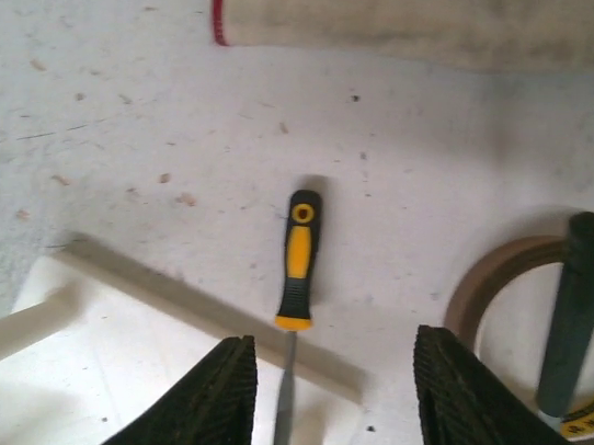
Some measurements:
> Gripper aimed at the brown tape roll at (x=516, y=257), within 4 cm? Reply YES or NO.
NO
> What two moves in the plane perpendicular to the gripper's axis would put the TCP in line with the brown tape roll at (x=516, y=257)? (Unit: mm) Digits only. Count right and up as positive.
(81, -30)
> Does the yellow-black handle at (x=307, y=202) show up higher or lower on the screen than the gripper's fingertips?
higher
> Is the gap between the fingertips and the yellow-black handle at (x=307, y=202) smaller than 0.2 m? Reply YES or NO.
YES
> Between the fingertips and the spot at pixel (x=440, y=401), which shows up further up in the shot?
the fingertips
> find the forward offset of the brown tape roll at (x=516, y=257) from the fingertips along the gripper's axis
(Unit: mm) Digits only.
85
